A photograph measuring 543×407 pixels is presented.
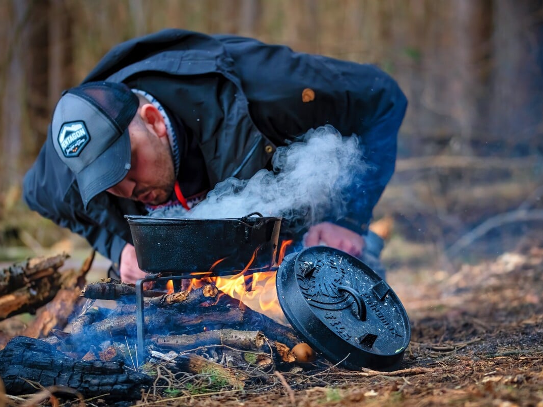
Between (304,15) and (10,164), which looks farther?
(304,15)

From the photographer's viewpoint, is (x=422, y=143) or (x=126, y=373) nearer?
(x=126, y=373)

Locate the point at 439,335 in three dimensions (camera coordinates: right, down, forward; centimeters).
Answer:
(119, 93, 407)

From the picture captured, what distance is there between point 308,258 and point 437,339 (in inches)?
55.3

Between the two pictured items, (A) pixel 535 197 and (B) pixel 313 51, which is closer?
(A) pixel 535 197

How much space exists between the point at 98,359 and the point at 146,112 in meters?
1.50

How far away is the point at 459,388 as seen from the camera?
2278 millimetres

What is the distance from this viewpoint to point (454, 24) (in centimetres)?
1192

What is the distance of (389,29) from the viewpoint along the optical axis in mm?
14377

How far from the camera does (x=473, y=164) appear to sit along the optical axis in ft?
27.3

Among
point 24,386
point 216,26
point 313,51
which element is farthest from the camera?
point 216,26

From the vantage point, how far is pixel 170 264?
279 cm

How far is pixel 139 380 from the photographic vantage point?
2560 millimetres

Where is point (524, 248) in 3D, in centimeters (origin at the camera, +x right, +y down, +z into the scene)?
(304, 53, 694)

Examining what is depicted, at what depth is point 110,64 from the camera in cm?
395

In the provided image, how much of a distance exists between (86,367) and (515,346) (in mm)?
2304

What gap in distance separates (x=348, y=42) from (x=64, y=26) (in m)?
5.95

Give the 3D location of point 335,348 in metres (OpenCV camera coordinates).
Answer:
(0.30, 0.69, 2.75)

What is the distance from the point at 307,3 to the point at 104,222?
9.44m

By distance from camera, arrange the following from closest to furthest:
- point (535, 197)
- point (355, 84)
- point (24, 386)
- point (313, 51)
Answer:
point (24, 386), point (355, 84), point (535, 197), point (313, 51)

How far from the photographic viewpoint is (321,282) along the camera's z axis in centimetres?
300

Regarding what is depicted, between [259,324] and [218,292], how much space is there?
283mm

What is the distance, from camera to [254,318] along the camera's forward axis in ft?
10.1
